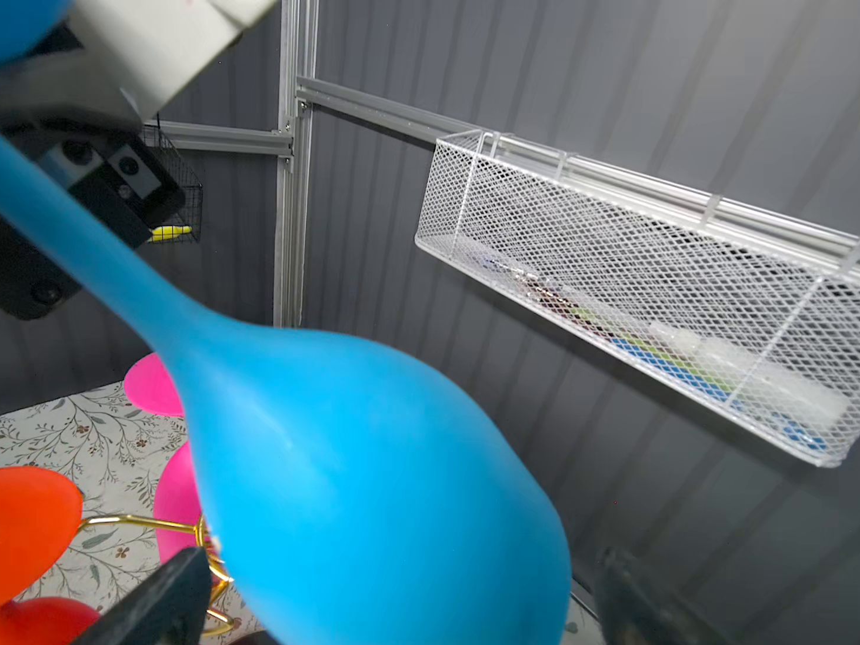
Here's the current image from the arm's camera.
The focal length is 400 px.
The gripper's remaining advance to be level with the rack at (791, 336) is 6.6 inches.
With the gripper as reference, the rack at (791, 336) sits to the right.
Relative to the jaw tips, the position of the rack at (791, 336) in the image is higher.
